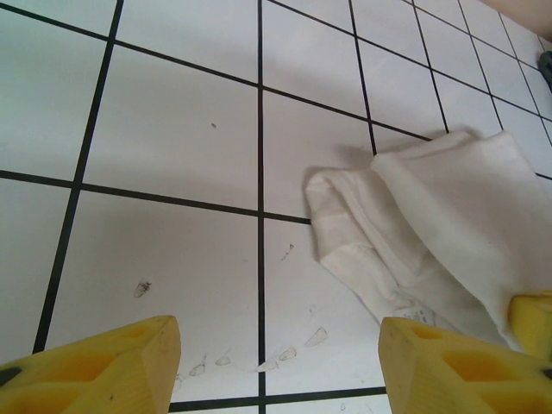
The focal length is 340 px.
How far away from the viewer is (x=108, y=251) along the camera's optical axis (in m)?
0.16

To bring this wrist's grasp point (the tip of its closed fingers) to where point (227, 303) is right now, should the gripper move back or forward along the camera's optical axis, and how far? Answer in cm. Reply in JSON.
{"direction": "forward", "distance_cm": 8.5}

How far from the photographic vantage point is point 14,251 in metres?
0.15

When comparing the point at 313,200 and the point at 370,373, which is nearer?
the point at 370,373

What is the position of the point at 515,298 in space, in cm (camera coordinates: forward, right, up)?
(18.2, 13.0, -4.8)

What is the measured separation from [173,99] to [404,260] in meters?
0.19

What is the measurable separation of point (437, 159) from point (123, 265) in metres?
0.24

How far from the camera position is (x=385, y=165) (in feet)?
0.73

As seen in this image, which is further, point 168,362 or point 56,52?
point 56,52

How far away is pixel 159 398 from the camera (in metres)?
0.08

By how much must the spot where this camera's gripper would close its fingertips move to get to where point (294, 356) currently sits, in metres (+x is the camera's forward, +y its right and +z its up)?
(0.090, 0.009, -0.045)

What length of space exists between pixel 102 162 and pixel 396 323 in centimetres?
16.1

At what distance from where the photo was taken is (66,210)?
162 millimetres

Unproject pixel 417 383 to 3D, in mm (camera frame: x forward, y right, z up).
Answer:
(71, 30, -36)

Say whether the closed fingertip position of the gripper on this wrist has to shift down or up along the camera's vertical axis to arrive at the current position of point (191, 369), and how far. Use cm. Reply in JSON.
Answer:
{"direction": "down", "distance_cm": 4.1}

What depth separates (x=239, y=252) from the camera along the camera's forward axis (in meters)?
0.19

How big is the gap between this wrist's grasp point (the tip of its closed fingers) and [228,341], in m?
0.09

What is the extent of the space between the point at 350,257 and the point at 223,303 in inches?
3.59

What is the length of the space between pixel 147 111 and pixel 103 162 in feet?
0.14

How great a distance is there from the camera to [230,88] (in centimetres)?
23.4

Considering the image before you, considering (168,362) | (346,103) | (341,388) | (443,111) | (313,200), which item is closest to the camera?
(168,362)

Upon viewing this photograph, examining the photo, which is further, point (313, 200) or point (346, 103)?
point (346, 103)

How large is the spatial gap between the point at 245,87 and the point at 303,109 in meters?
0.05

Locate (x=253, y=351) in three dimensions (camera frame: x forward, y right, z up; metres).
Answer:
(0.175, -0.011, -0.073)

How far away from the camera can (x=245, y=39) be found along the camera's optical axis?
0.847ft

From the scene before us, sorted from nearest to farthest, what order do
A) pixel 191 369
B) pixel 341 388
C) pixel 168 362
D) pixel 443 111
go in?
1. pixel 168 362
2. pixel 191 369
3. pixel 341 388
4. pixel 443 111

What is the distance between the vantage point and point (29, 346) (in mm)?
137
